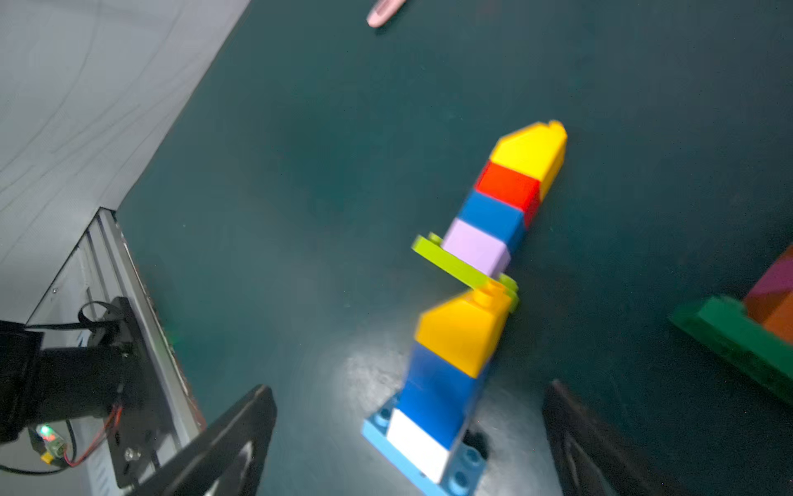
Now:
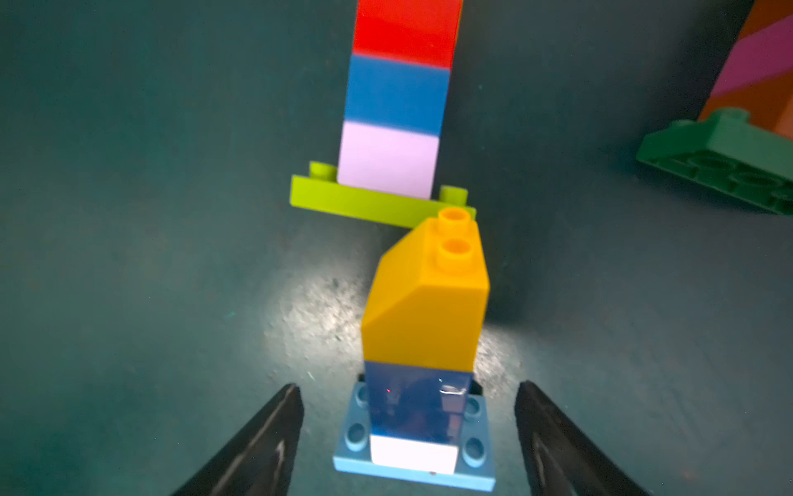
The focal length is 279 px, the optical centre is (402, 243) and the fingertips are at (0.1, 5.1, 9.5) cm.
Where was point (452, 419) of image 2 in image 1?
[455, 426]
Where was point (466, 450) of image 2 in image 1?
[454, 477]
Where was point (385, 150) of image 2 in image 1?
[473, 240]
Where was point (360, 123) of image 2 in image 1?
[465, 222]
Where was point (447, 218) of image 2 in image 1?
[491, 284]
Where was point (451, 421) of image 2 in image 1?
[454, 428]
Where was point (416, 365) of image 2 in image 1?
[443, 357]
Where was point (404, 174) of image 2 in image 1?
[480, 257]
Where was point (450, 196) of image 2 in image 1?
[504, 281]
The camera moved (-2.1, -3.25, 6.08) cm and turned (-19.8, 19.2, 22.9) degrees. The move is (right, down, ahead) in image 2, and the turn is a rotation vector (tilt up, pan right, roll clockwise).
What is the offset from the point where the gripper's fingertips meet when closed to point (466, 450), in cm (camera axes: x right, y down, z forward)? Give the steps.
Match in image 1: (454, 477)
Lens distortion: small
With the camera's turn undone = (454, 477) rotated by (19.8, -19.2, -22.9) degrees = (413, 329)
Parallax in y = 329 − 450 = -121 px
Pixels from centre = 329 − 243 = 86 px
Depth = (focal length × move down − pixels from centre × move ahead) / parallax = (279 × (-3.25) − 86 × 6.08) / (-121) = (-906.75 − 522.88) / (-121) = -1429.63 / (-121) = 11.8 cm
Right of the camera ≈ 2.7 cm
Down from the camera ≈ 8.2 cm
Offset = (right, down, depth) − fingertips = (2.7, 8.2, 11.8) − (0.1, 5.1, 9.5) = (2.6, 3.1, 2.3) cm
Between the fingers? no
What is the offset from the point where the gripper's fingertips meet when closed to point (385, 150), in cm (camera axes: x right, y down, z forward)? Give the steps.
Match in image 1: (473, 240)
Lens distortion: small
With the camera's turn undone = (473, 240) rotated by (19.8, -19.2, -22.9) degrees = (354, 132)
Parallax in x = 354 − 385 = -31 px
Pixels from centre = 354 − 402 = -48 px
Depth = (focal length × move right − pixels from centre × move ahead) / parallax = (279 × (-2.1) − (-48) × 6.08) / (-31) = (-585.9 − (-291.84)) / (-31) = -294.06 / (-31) = 9.5 cm
Right of the camera ≈ -0.6 cm
Down from the camera ≈ -3.0 cm
Offset = (right, down, depth) − fingertips = (-0.6, -3.0, 9.5) − (0.1, 5.1, 9.5) = (-0.7, -8.1, 0.0) cm
Between the fingers? no
